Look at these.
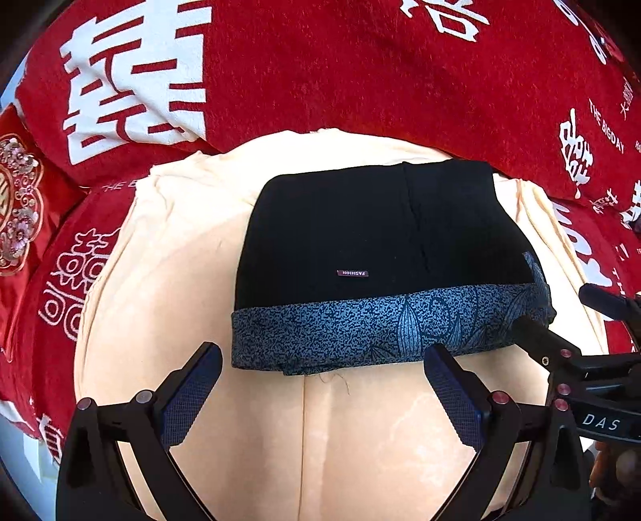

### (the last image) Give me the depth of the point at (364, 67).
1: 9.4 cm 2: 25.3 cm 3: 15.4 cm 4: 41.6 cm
2

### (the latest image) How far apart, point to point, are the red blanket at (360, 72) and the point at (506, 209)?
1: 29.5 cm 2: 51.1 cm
1

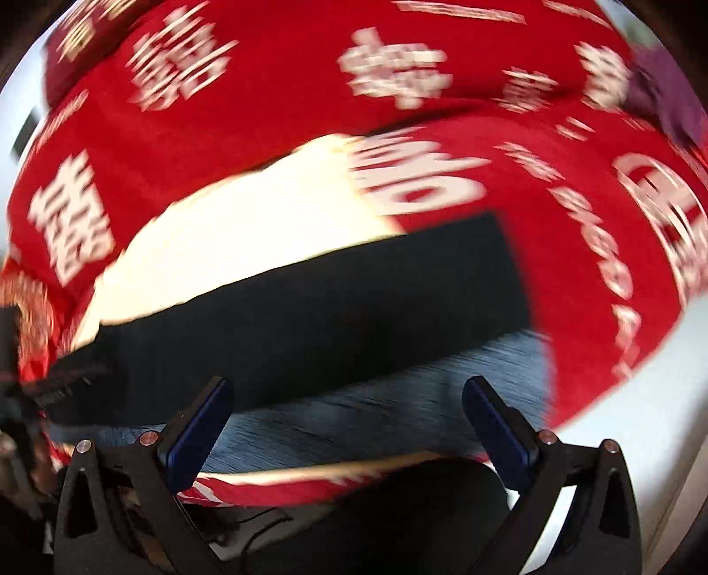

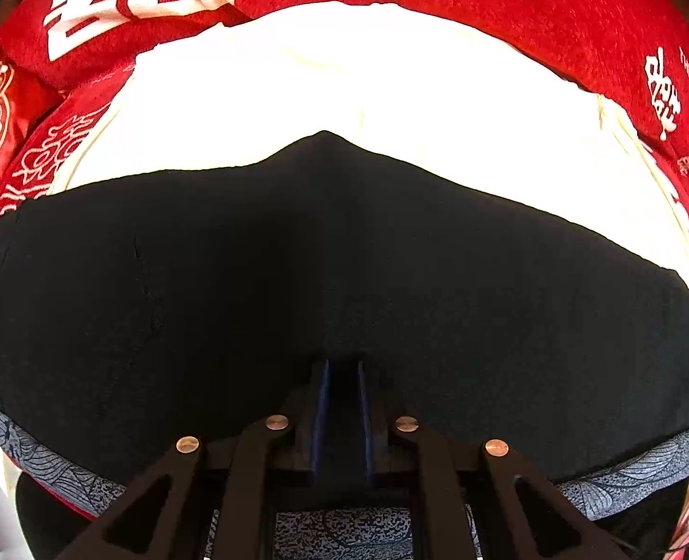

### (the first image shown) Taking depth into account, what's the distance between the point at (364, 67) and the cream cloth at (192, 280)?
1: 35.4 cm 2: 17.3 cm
1

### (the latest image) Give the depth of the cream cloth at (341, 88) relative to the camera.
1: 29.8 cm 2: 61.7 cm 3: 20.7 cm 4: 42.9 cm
3

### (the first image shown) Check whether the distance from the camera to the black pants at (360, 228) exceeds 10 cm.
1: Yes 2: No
1

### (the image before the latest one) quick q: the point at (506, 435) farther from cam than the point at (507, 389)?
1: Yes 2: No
2

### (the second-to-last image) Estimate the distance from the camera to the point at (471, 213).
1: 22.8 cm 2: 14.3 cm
1

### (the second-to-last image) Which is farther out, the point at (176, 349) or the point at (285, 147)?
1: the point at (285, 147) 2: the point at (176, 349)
1

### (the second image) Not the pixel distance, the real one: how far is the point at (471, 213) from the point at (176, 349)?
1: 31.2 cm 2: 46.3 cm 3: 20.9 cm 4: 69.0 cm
1

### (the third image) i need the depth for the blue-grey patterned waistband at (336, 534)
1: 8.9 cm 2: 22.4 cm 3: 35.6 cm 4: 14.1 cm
1

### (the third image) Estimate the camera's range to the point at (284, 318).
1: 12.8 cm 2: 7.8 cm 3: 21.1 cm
1

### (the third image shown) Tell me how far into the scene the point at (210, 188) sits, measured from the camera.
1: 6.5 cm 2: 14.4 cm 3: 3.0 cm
2

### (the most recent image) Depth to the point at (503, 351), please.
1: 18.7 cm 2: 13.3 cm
2

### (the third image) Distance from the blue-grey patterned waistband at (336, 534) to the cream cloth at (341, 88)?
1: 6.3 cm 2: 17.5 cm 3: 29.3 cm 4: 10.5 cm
3

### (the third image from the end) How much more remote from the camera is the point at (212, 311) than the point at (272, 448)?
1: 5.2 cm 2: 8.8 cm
1

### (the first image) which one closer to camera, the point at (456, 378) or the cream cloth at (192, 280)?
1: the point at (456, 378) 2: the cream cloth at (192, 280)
1

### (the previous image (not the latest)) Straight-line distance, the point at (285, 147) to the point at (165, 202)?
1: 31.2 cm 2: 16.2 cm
1

